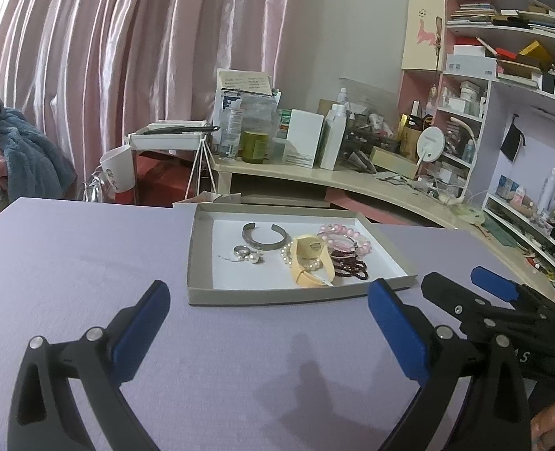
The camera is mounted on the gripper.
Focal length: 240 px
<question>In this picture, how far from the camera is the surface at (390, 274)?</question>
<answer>Its depth is about 331 millimetres.</answer>
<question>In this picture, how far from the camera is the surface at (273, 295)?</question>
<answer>Its depth is about 242 millimetres.</answer>
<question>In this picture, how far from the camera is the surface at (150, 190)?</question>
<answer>Its depth is about 630 millimetres.</answer>
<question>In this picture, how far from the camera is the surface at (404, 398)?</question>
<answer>Its depth is about 161 millimetres.</answer>
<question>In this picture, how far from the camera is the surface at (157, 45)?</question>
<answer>Its depth is about 701 millimetres.</answer>
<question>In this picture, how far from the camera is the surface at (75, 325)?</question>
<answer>Its depth is about 160 millimetres.</answer>
